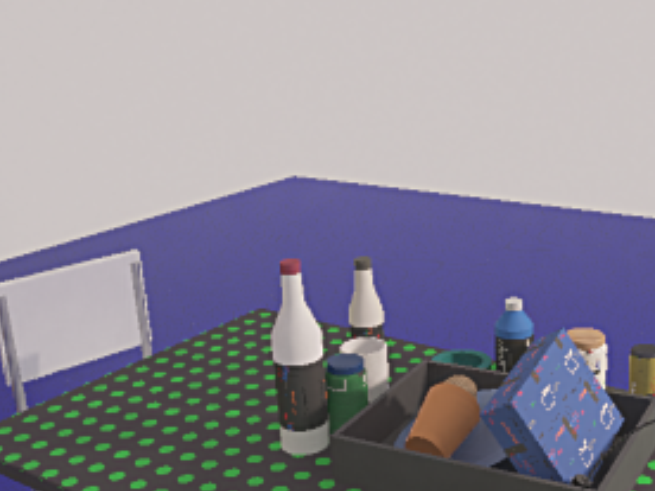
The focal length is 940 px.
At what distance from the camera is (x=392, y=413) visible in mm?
1487

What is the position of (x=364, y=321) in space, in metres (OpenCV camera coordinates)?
(0.065, 0.134, 1.636)

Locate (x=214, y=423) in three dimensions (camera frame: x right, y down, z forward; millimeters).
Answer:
(-186, 299, 1585)

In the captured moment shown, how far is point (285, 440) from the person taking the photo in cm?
146.1

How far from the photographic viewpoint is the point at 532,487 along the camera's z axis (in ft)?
3.884

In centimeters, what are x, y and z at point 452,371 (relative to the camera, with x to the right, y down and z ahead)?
(20.8, 21.2, 155.2)

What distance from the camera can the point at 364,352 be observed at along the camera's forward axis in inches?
63.12

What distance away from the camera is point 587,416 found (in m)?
1.288

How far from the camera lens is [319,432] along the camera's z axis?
1.453m

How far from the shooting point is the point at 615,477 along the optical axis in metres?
1.186

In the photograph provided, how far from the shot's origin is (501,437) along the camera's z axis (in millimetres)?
1217

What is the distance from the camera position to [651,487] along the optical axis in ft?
4.180
